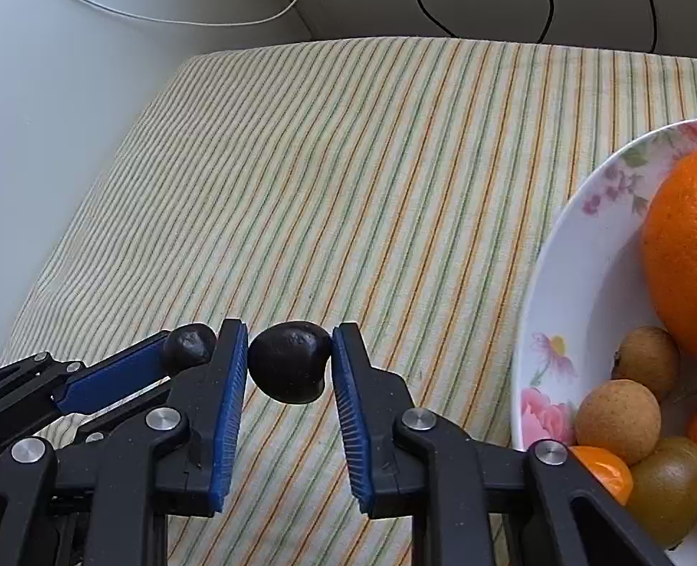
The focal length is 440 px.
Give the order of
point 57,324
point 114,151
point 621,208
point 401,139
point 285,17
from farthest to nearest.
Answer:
1. point 285,17
2. point 114,151
3. point 57,324
4. point 401,139
5. point 621,208

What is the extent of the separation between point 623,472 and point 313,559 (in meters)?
0.115

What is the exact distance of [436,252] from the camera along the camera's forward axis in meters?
0.189

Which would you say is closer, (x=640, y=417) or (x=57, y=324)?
(x=640, y=417)

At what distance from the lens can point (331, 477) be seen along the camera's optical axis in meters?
0.163

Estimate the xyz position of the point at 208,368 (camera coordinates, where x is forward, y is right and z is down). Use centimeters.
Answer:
(9.8, -3.2, 2.0)

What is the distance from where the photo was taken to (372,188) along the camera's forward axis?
214mm

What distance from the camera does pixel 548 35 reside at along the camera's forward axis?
34.1 centimetres

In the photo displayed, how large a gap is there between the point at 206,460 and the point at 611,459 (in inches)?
3.84

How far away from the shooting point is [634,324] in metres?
0.132

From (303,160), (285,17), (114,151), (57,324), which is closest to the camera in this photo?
(303,160)

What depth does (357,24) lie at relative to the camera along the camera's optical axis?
44.1cm

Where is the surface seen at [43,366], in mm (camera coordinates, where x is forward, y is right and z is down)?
(156, -129, 41)

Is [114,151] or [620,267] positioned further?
[114,151]

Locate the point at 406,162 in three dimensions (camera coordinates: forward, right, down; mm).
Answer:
(213, 30, -59)

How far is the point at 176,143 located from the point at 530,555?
1.088 ft

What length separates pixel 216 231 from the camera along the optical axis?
0.811 feet

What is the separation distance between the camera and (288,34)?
1.571 feet

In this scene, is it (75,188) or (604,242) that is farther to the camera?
(75,188)

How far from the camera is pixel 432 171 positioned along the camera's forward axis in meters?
0.206

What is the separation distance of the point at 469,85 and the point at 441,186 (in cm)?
6.6

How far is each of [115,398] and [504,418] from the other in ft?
0.491

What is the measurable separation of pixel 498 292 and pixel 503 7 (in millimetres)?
313
